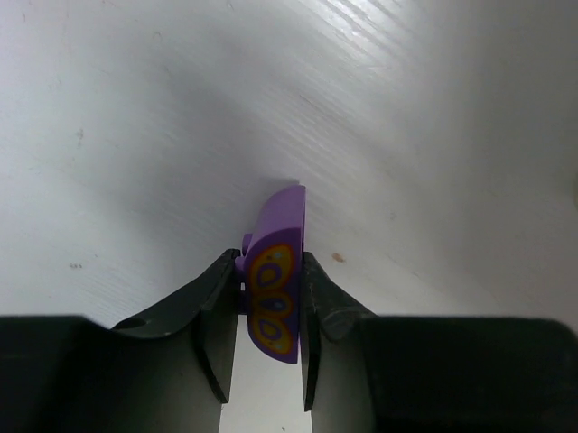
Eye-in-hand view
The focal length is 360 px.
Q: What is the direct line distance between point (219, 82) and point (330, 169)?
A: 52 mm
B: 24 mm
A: A
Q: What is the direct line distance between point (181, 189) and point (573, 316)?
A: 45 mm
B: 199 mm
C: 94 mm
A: B
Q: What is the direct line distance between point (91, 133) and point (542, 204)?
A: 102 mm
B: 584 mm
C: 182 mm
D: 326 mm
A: C
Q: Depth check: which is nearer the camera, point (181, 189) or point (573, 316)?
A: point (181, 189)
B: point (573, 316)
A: A
